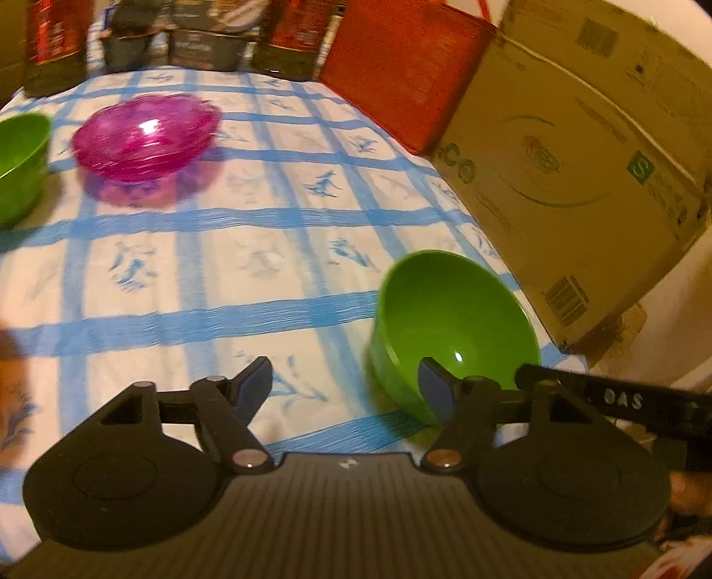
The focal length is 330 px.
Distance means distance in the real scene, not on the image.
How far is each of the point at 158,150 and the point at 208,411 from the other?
0.380 meters

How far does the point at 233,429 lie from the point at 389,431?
0.197 meters

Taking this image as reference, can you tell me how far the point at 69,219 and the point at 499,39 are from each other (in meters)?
0.626

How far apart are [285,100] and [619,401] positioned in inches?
24.93

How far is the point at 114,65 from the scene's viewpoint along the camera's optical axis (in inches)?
17.14

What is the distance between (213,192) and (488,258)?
36.4 centimetres

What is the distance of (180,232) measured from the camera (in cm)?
29.0

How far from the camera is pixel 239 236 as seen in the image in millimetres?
313

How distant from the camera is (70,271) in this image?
0.220 meters

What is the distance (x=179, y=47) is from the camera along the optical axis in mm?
490

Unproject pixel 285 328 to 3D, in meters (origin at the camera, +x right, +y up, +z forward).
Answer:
(-0.051, -0.038, 0.272)

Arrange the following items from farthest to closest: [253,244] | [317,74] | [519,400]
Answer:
[317,74]
[253,244]
[519,400]

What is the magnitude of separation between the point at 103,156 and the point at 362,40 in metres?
0.529

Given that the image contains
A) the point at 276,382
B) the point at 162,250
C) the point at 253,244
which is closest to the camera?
the point at 276,382

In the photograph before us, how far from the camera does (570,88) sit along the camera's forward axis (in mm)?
294

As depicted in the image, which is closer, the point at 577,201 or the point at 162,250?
the point at 162,250

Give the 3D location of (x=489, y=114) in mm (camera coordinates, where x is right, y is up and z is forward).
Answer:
(222, 261, 436)

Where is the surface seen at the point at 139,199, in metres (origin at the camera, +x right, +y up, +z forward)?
(-0.221, 0.088, 0.295)

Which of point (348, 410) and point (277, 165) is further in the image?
point (277, 165)

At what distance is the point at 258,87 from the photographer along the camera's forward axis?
21.56 inches

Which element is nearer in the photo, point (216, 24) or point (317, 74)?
point (216, 24)

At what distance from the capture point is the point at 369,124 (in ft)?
1.914

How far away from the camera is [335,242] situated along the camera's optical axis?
35.2 centimetres
